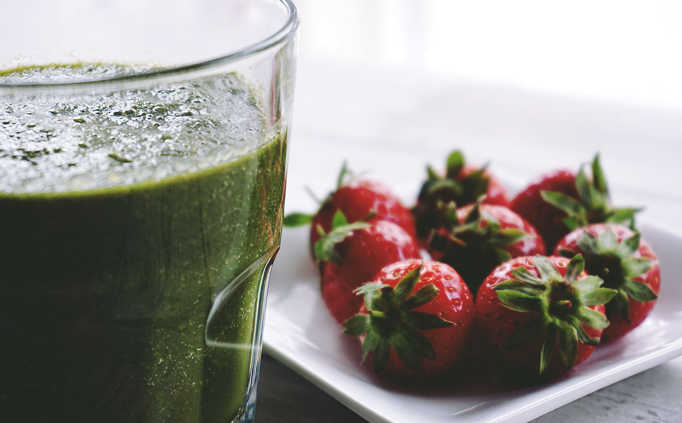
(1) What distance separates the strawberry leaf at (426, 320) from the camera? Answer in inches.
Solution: 10.6 inches or so.
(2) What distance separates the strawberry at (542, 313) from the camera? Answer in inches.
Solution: 10.5 inches or so.
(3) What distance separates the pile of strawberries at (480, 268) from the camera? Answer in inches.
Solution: 12.2 inches or so.
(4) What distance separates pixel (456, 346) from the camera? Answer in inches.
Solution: 10.9 inches or so.
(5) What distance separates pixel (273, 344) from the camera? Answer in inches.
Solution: 11.4 inches or so.
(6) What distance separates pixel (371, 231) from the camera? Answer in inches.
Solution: 12.4 inches or so.
